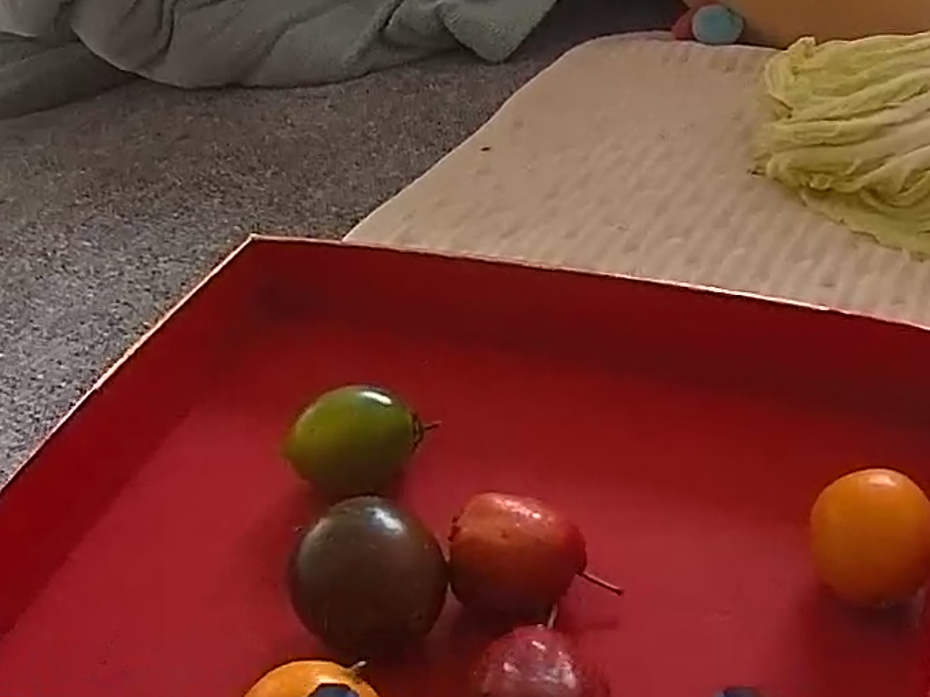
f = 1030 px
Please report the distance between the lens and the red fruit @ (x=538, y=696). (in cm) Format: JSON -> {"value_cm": 20.4}
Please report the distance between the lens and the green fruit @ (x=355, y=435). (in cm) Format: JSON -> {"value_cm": 27.6}
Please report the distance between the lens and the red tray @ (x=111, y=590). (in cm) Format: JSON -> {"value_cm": 27.4}
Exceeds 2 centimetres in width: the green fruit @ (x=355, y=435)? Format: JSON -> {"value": true}
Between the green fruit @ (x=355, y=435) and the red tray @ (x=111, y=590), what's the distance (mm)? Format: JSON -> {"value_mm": 84}
